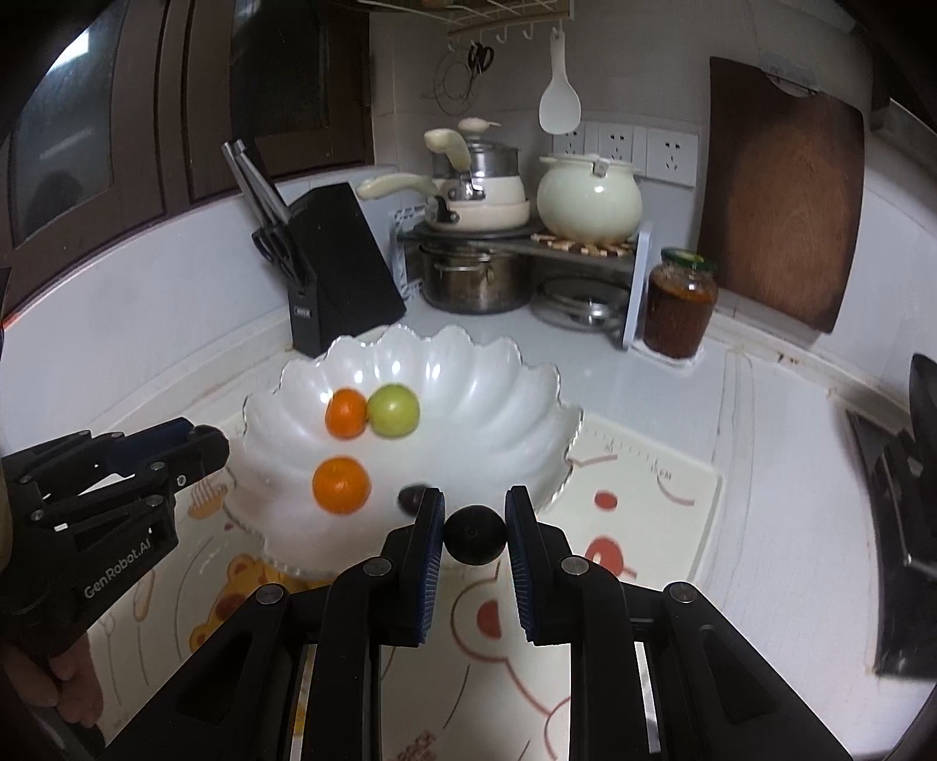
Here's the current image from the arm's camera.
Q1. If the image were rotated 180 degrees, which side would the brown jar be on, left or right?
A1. left

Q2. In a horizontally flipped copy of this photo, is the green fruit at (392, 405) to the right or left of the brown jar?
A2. right

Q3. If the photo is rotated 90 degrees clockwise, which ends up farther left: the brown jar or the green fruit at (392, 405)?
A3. the green fruit

